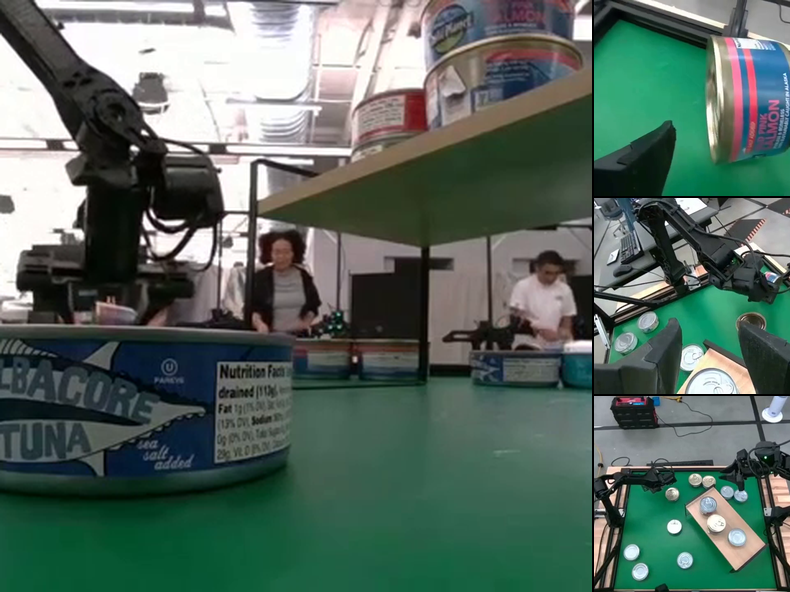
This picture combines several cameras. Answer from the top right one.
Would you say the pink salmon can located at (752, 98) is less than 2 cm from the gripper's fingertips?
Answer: No.
